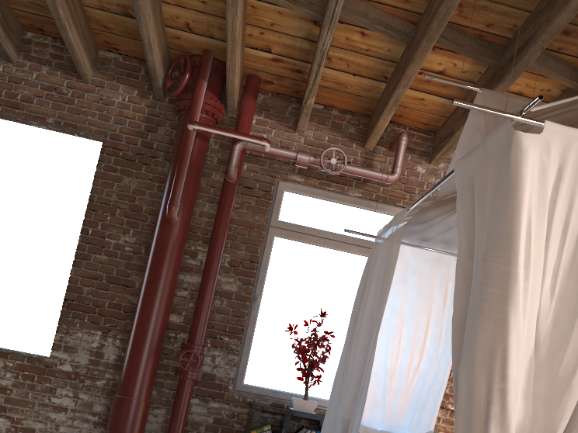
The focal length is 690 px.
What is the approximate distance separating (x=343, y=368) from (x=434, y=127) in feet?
8.62

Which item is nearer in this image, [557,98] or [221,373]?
[557,98]

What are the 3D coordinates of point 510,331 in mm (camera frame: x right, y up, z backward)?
(681, -351, -2037)

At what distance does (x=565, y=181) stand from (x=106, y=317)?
4.08 meters

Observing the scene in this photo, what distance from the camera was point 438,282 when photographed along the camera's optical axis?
172 inches

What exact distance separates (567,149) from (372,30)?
106 inches

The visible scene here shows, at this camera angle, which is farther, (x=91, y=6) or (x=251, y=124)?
(x=251, y=124)

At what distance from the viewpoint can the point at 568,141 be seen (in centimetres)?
222

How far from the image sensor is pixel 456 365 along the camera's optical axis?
7.78ft

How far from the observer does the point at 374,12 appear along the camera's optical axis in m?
4.43

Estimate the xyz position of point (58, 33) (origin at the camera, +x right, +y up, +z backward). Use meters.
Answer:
(-1.80, 1.42, -5.75)

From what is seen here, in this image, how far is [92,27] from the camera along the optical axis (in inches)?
217

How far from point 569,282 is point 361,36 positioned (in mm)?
3004

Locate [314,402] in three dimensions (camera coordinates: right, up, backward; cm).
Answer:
(19, -143, -515)

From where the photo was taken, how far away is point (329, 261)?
575 cm

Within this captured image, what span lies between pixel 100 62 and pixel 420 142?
2707 mm

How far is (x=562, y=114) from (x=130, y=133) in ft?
12.9

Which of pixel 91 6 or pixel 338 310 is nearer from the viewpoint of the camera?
pixel 91 6

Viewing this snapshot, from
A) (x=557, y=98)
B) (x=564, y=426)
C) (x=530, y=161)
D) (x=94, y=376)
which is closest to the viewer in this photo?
(x=564, y=426)

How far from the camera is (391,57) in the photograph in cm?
495

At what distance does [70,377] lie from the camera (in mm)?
5306

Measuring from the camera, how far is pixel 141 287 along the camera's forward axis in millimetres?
5269

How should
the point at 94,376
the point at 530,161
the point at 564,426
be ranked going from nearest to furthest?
the point at 564,426 → the point at 530,161 → the point at 94,376
